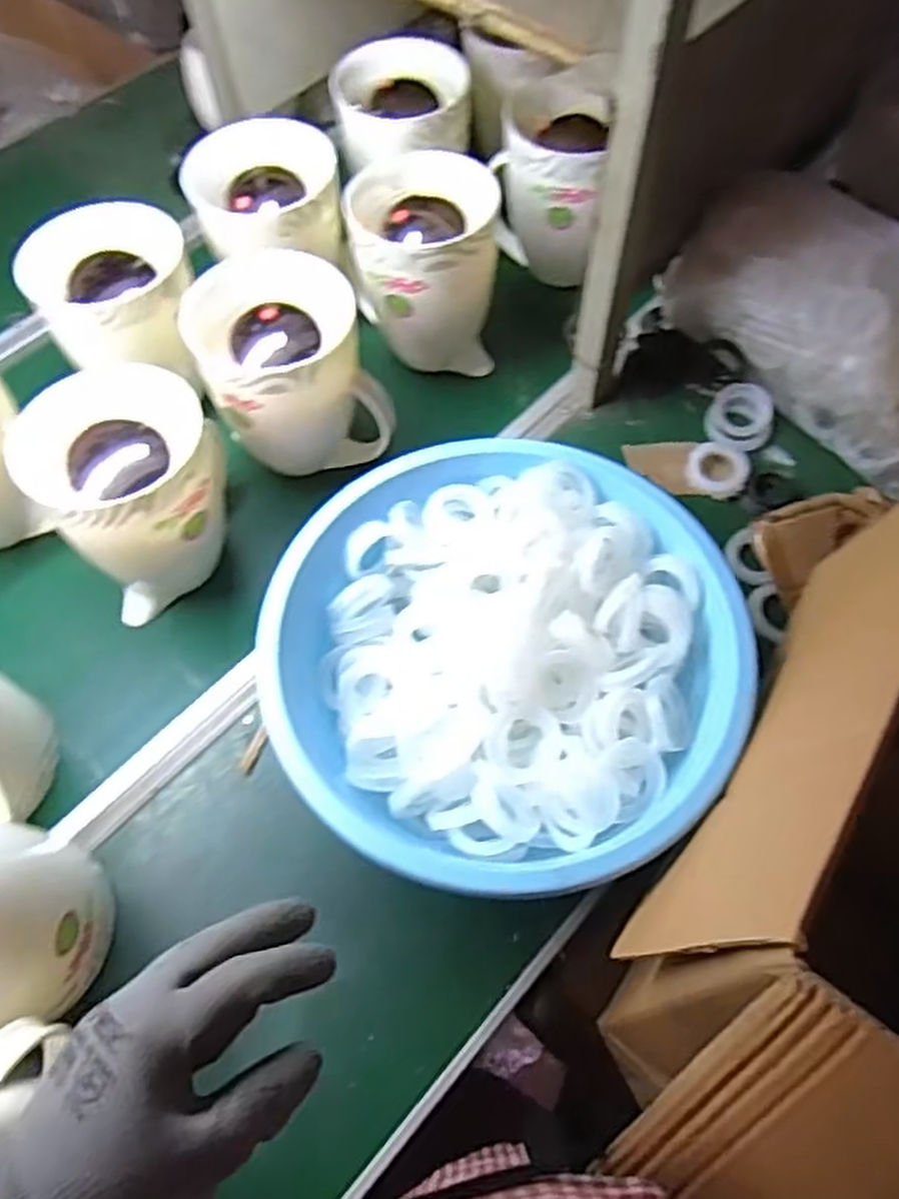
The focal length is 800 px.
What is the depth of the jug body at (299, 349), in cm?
78.7
